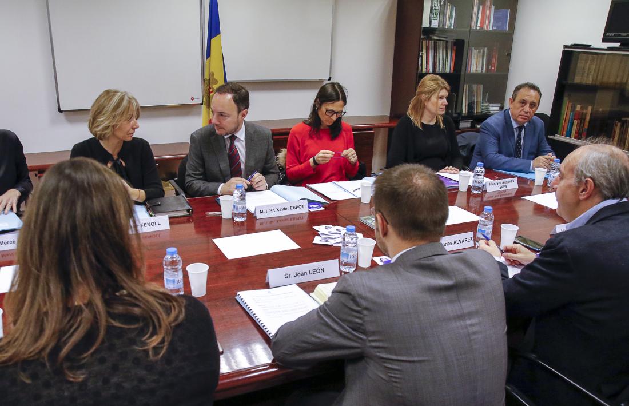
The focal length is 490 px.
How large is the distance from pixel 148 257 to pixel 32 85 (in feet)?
8.95

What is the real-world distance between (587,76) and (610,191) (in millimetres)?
3543

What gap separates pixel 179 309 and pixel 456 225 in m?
1.70

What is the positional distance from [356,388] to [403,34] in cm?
452

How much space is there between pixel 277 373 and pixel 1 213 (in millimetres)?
1777

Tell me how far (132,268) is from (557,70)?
522 cm

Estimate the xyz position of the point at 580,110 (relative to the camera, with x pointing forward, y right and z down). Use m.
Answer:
(4.77, 2.58, -0.89)

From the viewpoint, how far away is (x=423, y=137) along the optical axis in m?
3.64

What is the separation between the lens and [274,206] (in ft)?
7.97

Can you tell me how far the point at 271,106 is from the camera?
4.82 meters

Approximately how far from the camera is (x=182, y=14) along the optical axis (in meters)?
4.15

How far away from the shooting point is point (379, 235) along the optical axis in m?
1.41

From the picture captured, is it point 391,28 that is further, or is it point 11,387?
point 391,28

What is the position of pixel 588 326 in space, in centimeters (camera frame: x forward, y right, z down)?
(153, 85, 38)

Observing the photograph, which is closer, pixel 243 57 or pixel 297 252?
pixel 297 252

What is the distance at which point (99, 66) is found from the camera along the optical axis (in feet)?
13.1

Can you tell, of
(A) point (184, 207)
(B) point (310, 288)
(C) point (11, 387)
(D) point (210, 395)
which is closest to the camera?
(C) point (11, 387)

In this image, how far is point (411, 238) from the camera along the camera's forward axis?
1.32 meters

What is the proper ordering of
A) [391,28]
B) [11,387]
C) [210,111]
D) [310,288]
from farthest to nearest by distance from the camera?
[391,28], [210,111], [310,288], [11,387]

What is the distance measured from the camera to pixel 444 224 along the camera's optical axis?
133 centimetres

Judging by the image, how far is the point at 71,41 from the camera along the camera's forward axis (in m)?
3.85

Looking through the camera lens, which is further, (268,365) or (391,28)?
(391,28)

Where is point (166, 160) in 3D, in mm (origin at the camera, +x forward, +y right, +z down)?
(4070, -1227, -352)
